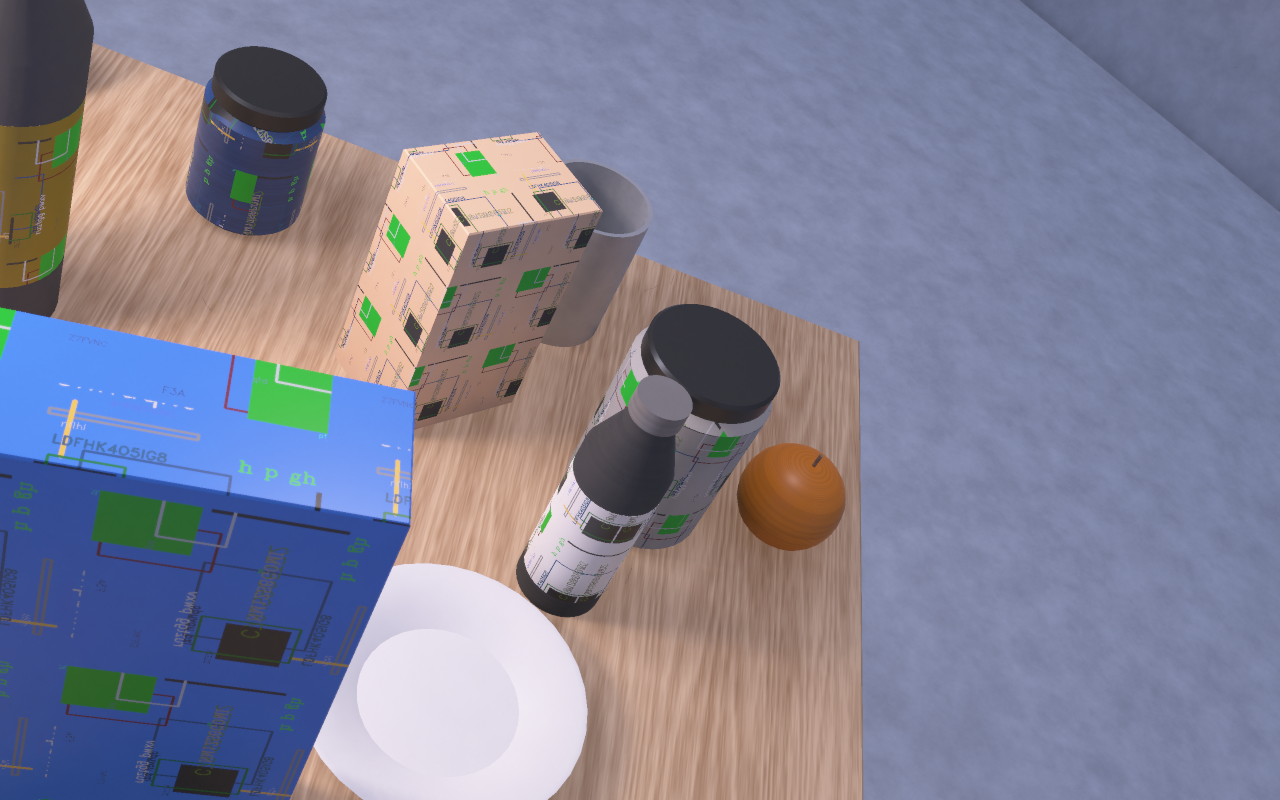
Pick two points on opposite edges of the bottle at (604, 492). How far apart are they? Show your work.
True span: about 5.0 cm
Opposite edges: (567, 471), (648, 519)
Span in the image = sqrt((648 - 567)^2 + (519 - 471)^2) = 94 px
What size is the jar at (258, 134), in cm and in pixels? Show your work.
True span: about 11.7 cm
Opposite edges: (238, 233), (276, 49)
Span in the image = sqrt((276 - 238)^2 + (233 - 49)^2) = 188 px
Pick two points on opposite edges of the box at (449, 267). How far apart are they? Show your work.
True span: about 11.4 cm
Opposite edges: (375, 233), (551, 316)
Span in the image = sqrt((551 - 375)^2 + (316 - 233)^2) = 195 px
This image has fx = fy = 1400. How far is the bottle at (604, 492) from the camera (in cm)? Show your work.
Depth = focal length * true span / span in the image = 1400 * 5.0 / 94 = 74.5 cm
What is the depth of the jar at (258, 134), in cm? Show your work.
Depth = focal length * true span / span in the image = 1400 * 11.7 / 188 = 87.1 cm
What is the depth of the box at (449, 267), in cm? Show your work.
Depth = focal length * true span / span in the image = 1400 * 11.4 / 195 = 81.8 cm
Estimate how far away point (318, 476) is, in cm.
44.1
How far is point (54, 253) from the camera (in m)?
0.756
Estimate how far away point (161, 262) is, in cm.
85.5
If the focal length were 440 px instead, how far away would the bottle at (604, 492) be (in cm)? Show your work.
Depth = focal length * true span / span in the image = 440 * 5.0 / 94 = 23.4 cm
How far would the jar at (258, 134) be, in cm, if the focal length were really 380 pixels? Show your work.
Depth = focal length * true span / span in the image = 380 * 11.7 / 188 = 23.6 cm
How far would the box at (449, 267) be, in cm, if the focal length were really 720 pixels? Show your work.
Depth = focal length * true span / span in the image = 720 * 11.4 / 195 = 42.1 cm
